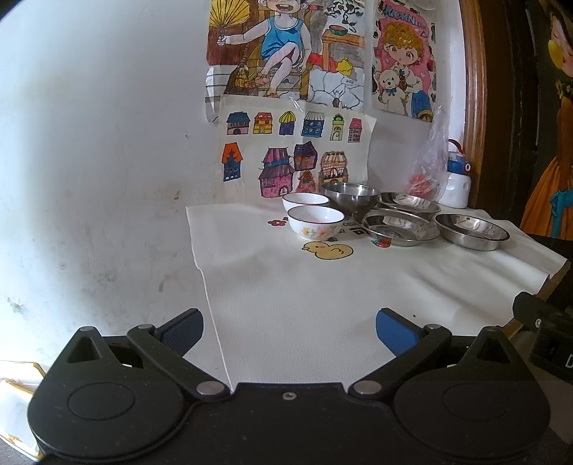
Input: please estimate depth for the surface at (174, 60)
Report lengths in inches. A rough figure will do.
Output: The surface at (174, 60) sits about 16 inches away.
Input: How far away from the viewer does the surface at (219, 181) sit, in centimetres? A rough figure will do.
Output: Maybe 54 centimetres.
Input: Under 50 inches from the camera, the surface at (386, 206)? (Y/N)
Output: Y
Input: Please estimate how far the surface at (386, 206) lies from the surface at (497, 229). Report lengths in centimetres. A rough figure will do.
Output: It's about 25 centimetres.
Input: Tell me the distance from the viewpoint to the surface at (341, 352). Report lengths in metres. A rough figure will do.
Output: 0.21 metres.
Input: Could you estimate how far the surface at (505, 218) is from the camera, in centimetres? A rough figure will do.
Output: Estimated at 76 centimetres.
